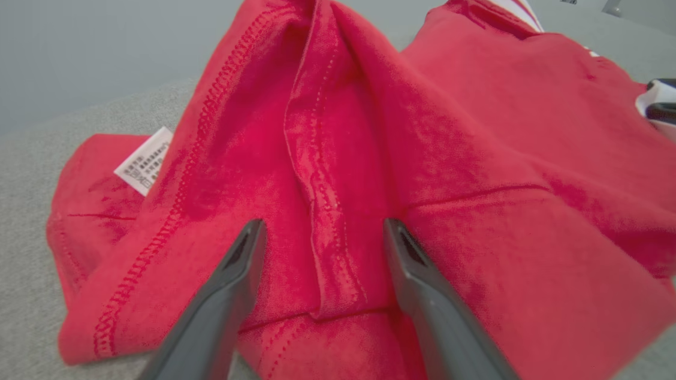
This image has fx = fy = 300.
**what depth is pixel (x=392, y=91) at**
about 0.102 meters

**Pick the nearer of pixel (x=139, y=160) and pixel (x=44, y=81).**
pixel (x=139, y=160)

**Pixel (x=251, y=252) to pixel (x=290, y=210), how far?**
about 0.030 meters

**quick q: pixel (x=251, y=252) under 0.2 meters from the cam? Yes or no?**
yes

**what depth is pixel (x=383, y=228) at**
about 0.099 meters

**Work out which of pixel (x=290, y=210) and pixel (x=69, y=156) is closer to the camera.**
pixel (x=290, y=210)

